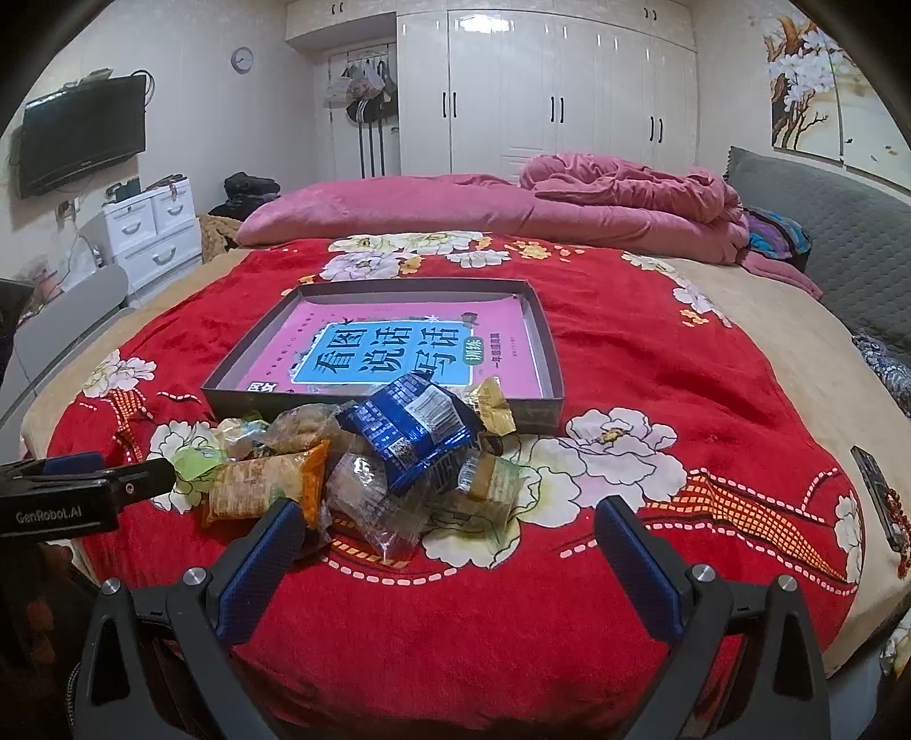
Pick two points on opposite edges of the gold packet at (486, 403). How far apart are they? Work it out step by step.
Physical size ≈ 3.7 cm
Edges: (477, 384), (503, 436)
Apparent size = √((503 - 477)² + (436 - 384)²) = 58 px
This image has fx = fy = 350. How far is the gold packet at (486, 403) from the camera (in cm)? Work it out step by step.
Depth = focal length × physical size / apparent size = 350 × 3.7 / 58 = 22.3 cm
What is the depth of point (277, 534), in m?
0.087
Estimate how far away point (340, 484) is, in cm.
18.8
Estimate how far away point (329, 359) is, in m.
0.333
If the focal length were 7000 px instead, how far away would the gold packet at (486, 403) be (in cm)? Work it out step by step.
Depth = focal length × physical size / apparent size = 7000 × 3.7 / 58 = 446.6 cm
